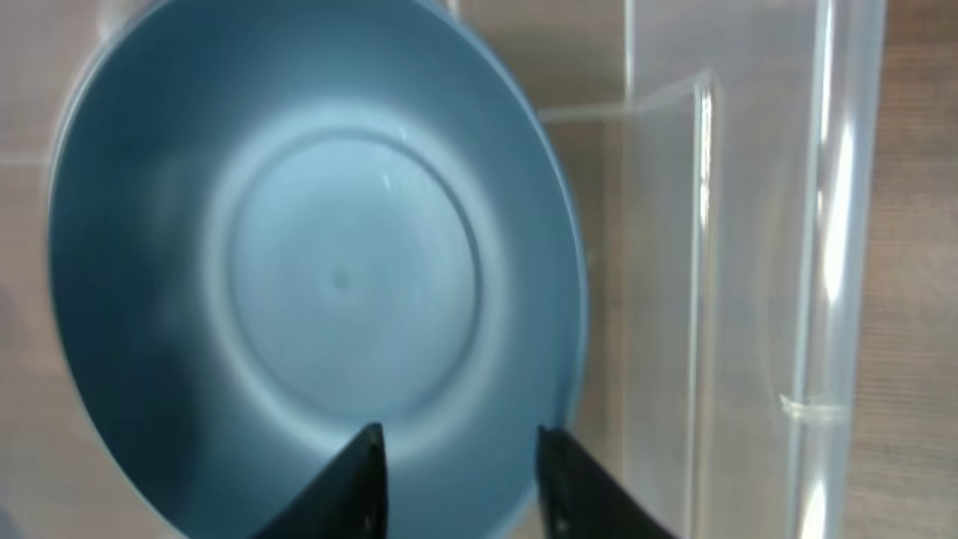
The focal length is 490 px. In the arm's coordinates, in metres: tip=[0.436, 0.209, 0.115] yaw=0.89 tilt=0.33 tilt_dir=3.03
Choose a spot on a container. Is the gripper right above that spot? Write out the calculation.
Container: pixel (704, 98)
Going straight down, the gripper lands at: (518, 330)
Error right in the picture ≈ 0.067 m
Error up in the picture ≈ 0.087 m
Picture right, in the arm's axes = (cos(yaw), sin(yaw)) = (cos(0.89), sin(0.89)) = (0.629, 0.777)
Picture up, in the arm's axes = (-sin(yaw), cos(yaw)) = (-0.777, 0.629)
Move = error right × picture right + error up × picture up = 0.067 × (0.629, 0.777) + 0.087 × (-0.777, 0.629) = (-0.025, 0.107) m
New position = tip + move = (0.436, 0.209) + (-0.025, 0.107) = (0.411, 0.316) m
Distance to move = √((-0.025)² + 0.107²) = 0.110 m
Lined up (within 0.02 m)? 0.110 ≥ 0.02, so no
